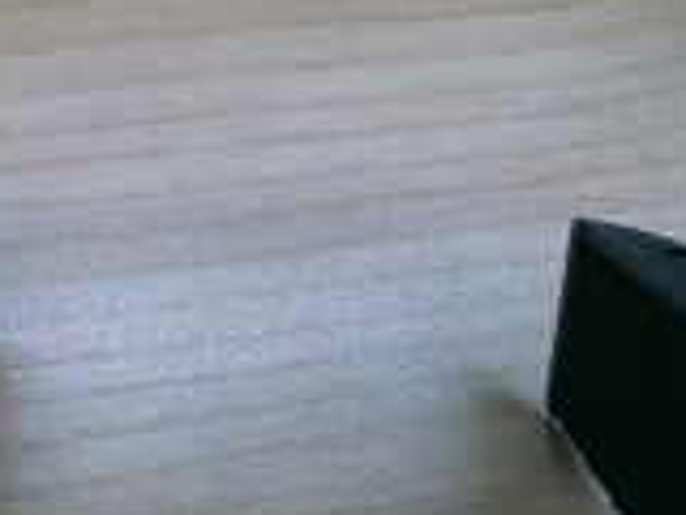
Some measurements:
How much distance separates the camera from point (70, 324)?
around 4 inches
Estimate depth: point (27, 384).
around 4 inches
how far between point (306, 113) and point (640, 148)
around 2 inches
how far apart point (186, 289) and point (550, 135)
around 2 inches
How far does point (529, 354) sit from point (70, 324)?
around 2 inches
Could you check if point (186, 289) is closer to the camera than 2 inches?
nope
